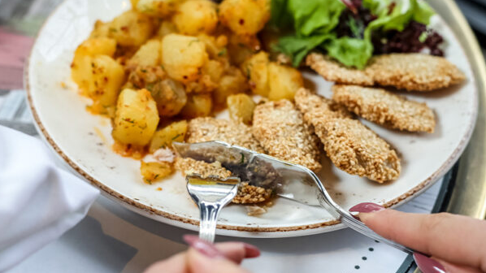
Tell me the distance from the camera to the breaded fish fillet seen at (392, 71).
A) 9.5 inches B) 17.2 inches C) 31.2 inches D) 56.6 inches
B
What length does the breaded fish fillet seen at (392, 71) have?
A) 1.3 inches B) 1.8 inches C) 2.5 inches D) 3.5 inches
D
